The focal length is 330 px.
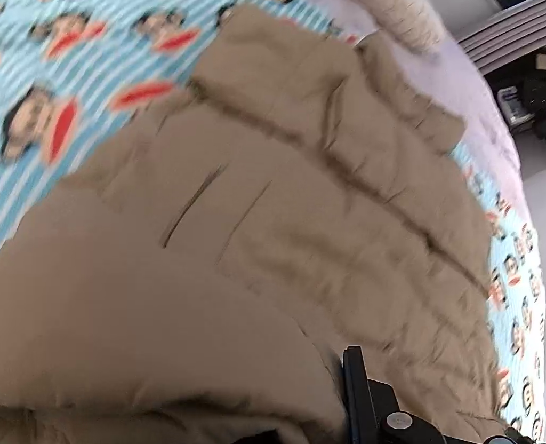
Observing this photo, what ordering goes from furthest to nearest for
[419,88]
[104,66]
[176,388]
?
1. [419,88]
2. [104,66]
3. [176,388]

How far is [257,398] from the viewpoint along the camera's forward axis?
0.214ft

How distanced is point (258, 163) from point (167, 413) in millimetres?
227

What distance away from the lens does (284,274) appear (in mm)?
231

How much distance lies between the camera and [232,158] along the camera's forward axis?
0.257 m

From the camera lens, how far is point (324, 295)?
24.2 cm

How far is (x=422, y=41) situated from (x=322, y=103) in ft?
1.789

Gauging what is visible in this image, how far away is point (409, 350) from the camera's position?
26.4cm

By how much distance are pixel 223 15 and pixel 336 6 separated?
315 mm

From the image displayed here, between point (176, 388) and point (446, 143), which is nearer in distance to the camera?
point (176, 388)

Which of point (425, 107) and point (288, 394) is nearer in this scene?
point (288, 394)

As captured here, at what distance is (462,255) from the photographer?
40.9 cm

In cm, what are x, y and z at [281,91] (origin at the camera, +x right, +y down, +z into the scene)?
(0.5, -13.1, 31.3)

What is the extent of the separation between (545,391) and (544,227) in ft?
2.947

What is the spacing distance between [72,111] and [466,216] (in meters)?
0.521

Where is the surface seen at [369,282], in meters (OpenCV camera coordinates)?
(0.083, 0.052, 0.274)

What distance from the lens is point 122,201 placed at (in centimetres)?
19.6

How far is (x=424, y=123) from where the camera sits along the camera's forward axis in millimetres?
448

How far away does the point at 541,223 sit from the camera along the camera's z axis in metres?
1.378

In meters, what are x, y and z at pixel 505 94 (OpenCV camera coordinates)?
(1.295, -0.815, 1.471)

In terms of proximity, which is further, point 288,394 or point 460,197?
point 460,197

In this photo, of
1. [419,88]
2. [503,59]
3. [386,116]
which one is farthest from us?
[503,59]

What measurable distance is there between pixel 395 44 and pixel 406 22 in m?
0.064
